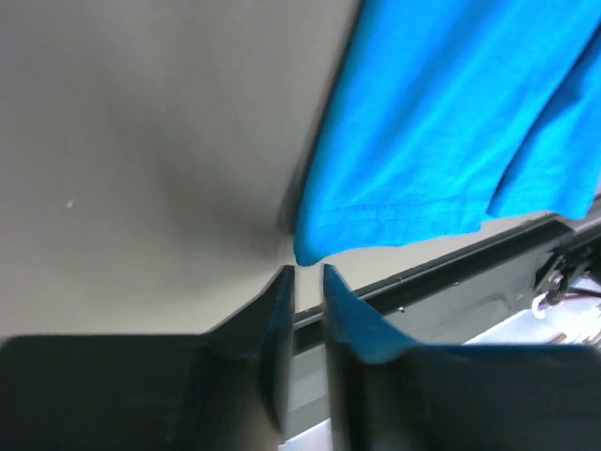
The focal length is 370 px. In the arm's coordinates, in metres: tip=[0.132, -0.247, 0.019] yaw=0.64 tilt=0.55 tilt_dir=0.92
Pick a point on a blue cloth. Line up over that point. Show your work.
Blue cloth: at (462, 93)
Spot straight below the gripper: (303, 268)
Gap right in the image ≈ 0.069 m
Gap up in the image ≈ 0.059 m
Image right, in the arm's axes = (cos(yaw), sin(yaw)) = (cos(0.64), sin(0.64)) = (0.802, 0.597)
Image up, in the arm's axes = (-sin(yaw), cos(yaw)) = (-0.597, 0.802)
Move = gap right × image right + gap up × image up = 0.069 × (0.802, 0.597) + 0.059 × (-0.597, 0.802) = (0.020, 0.089) m
Target = tip + move = (0.132, -0.247) + (0.020, 0.089) = (0.152, -0.158) m
Distance to move = √(0.020² + 0.089²) = 0.091 m
Lined up before moving (within 0.02 m)? 0.091 ≥ 0.02, so no
